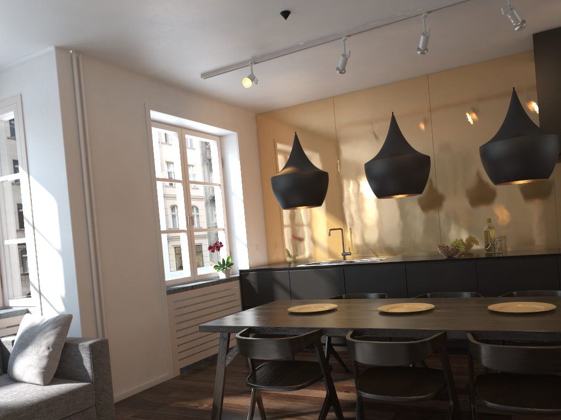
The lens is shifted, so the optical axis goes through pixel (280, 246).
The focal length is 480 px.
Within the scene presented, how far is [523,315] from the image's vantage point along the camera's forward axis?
262 cm

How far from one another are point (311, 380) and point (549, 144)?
1.81 meters

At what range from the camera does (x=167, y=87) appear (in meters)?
4.70

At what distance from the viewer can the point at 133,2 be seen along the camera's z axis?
3088mm

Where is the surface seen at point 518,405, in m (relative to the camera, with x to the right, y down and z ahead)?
(1.05, 0.70, 2.13)

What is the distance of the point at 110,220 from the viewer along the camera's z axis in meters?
3.99

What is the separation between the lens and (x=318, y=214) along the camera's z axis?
19.0 ft

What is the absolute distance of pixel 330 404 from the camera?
2804 mm

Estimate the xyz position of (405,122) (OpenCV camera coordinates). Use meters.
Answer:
(1.34, -1.33, 5.22)

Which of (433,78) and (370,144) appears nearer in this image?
(433,78)

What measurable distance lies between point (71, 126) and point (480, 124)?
149 inches

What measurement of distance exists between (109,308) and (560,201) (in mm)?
4170

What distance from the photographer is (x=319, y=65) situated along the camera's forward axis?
4.54 meters

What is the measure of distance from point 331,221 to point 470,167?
5.33ft

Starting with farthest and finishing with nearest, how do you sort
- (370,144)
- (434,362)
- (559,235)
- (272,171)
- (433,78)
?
(272,171) > (370,144) > (433,78) > (559,235) > (434,362)

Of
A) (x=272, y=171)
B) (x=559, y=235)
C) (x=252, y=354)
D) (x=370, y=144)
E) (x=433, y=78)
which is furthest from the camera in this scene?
(x=272, y=171)

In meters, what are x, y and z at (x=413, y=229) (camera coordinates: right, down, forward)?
(1.44, -0.18, 5.24)

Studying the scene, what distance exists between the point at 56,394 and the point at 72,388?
0.11 metres

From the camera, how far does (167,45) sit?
12.5ft

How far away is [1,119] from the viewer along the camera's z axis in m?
27.4

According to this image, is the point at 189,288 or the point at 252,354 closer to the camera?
the point at 252,354

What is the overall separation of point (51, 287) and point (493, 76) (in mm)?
4495

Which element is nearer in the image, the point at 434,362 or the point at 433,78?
the point at 434,362
